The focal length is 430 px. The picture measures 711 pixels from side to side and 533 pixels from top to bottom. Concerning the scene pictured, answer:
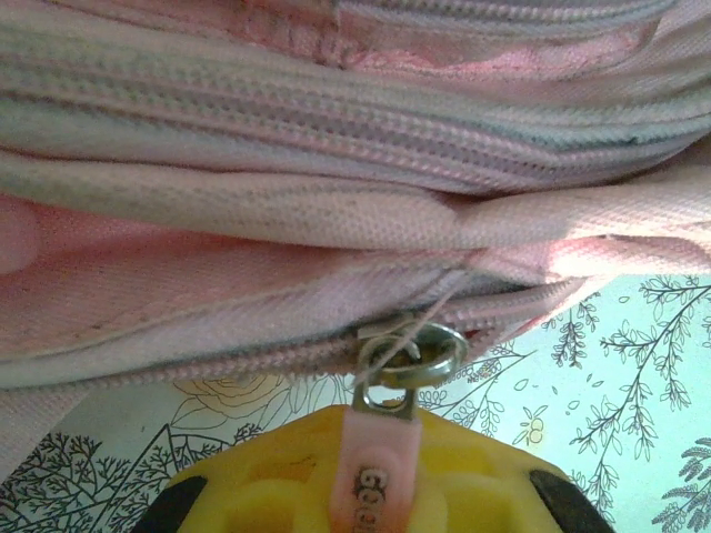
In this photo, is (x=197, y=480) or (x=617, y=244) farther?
(x=617, y=244)

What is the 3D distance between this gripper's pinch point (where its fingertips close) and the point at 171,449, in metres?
0.067

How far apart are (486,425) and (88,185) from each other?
13.9 centimetres

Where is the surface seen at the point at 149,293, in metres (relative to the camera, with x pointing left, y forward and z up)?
(0.043, 0.089, -0.005)

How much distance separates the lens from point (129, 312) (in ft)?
0.288

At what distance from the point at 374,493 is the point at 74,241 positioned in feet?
0.269

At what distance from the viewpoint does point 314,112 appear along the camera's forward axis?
81 millimetres

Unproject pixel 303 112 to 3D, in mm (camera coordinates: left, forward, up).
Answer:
(10, 81, 29)

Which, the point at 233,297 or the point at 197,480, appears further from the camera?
the point at 233,297

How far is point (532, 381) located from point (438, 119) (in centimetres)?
11.5

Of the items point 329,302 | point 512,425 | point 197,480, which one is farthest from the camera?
point 512,425

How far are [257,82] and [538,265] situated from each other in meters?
0.065

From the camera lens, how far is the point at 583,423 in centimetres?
16.2

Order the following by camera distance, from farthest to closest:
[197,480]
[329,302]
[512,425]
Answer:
[512,425]
[329,302]
[197,480]

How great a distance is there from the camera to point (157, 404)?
0.127 meters

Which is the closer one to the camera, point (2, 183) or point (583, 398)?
point (2, 183)

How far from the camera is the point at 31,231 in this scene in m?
0.091

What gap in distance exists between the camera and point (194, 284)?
8.9cm

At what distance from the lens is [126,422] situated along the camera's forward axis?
12.4 cm

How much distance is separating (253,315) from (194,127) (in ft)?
0.124

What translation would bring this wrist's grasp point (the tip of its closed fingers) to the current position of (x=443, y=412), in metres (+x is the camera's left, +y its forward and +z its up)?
(-0.027, 0.055, -0.016)

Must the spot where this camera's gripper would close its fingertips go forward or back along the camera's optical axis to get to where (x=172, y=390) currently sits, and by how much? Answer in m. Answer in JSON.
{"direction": "forward", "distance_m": 0.035}

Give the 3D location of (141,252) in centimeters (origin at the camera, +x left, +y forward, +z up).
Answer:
(4.7, 9.4, 0.3)

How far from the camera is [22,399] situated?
96 mm

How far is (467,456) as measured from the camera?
71 mm

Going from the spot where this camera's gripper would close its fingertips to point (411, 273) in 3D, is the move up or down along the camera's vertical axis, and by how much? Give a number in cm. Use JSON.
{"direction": "up", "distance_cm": 3.3}
